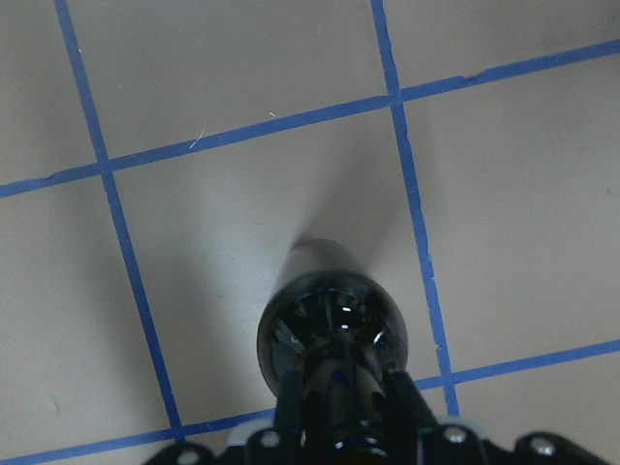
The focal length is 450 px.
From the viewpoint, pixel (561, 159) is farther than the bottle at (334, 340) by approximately 16.0cm.
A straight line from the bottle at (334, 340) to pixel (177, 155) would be 23.4cm long.
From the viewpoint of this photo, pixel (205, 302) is 38.1cm away.
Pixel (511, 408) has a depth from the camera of 38.6cm.
